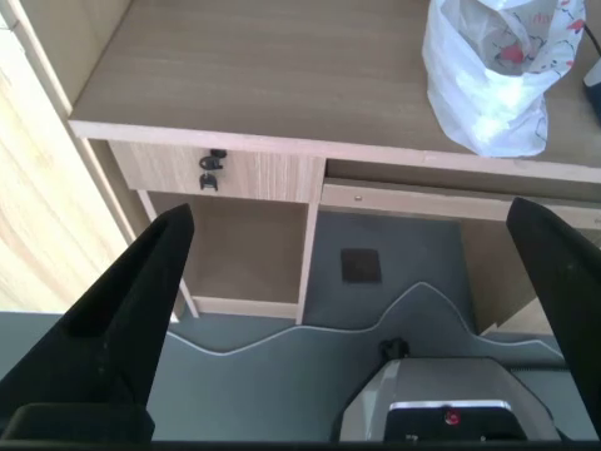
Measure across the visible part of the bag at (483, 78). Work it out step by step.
True size ≈ 15.3 cm
Edges: (428, 78), (560, 78)
Size in pixels = 560 − 428 = 132 px
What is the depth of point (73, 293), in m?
0.93
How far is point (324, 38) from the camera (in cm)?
63.9
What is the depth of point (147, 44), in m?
0.59
